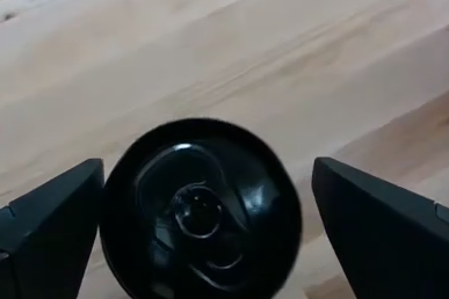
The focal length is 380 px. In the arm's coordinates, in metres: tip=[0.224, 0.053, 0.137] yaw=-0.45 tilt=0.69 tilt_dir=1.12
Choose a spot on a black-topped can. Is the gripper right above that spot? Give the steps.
Black-topped can: pixel (201, 214)
Going straight down, the gripper lands at: (212, 176)
Gap right in the picture ≈ -0.004 m
Gap up in the picture ≈ -0.012 m
Picture right, in the arm's axes = (cos(yaw), sin(yaw)) = (cos(-0.45), sin(-0.45)) = (0.900, -0.435)
Picture up, in the arm's axes = (-sin(yaw), cos(yaw)) = (0.435, 0.900)
Move = gap right · picture right + gap up · picture up = -0.004 · (0.900, -0.435) + (-0.012) · (0.435, 0.900) = (-0.009, -0.009) m
New position = tip + move = (0.224, 0.053) + (-0.009, -0.009) = (0.215, 0.044) m
Distance to move = √((-0.009)² + (-0.009)²) = 0.013 m
Lined up (within 0.02 m)? 0.013 < 0.02, so yes
